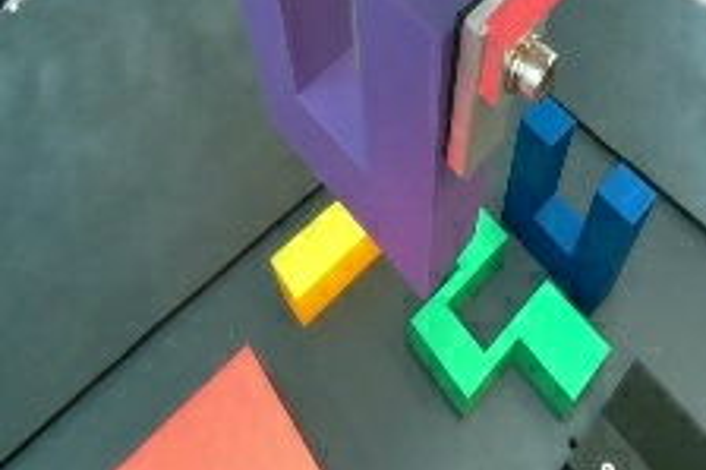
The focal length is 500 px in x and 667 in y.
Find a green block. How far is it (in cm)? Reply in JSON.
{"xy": [546, 339], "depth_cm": 36.6}
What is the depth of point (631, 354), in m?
0.390
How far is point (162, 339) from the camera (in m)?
0.405
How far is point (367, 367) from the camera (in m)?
0.390
